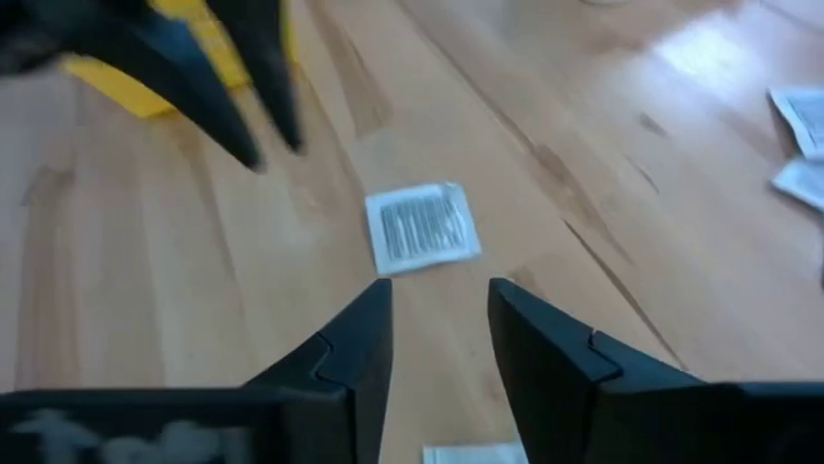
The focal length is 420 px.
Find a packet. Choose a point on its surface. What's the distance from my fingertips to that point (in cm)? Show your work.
Where the fingertips would meet: at (450, 303), depth ≈ 10.9 cm
Packet: at (422, 228), depth ≈ 23.3 cm
Ahead = object depth - fingertip depth = 23.3 - 10.9 = 12.4 cm
Right of the fingertips ≈ -0.3 cm
Down from the fingertips ≈ -2.0 cm
Distance = sqrt(ahead^2 + right^2 + down^2) = sqrt(12.4^2 + (-0.3)^2 + (-2.0)^2) = 12.6 cm
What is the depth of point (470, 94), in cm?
28.2
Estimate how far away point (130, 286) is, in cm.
23.8
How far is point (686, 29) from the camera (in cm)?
28.8
